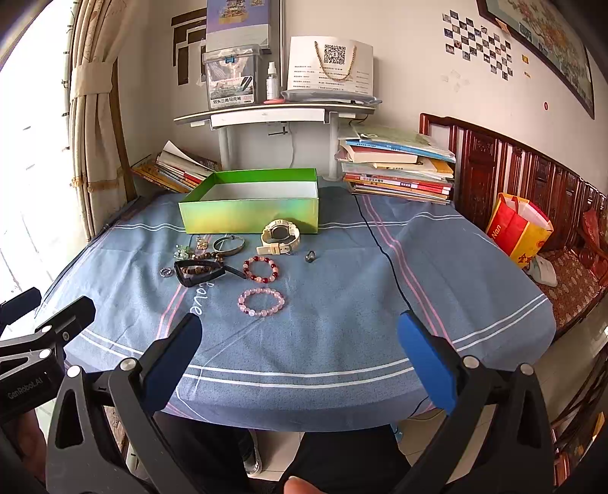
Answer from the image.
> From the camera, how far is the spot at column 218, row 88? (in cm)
49.6 cm.
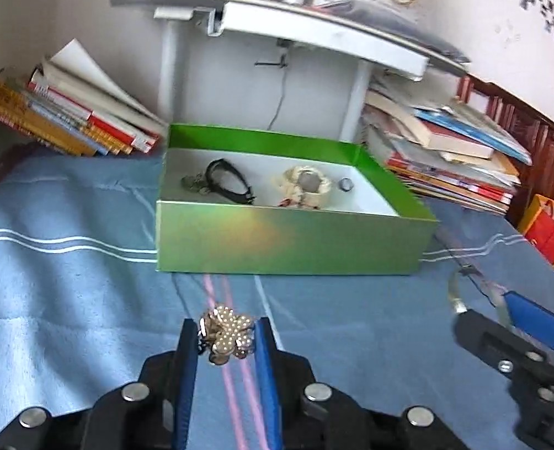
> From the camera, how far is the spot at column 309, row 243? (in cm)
30.3 cm.
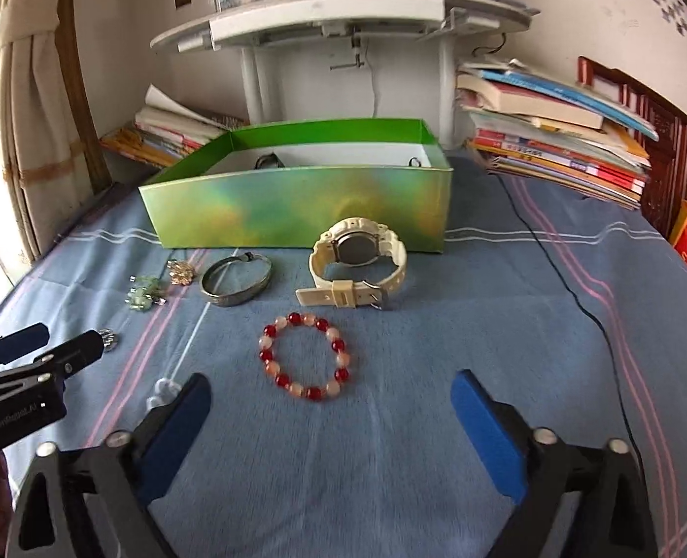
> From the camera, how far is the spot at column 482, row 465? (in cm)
11.5 cm.
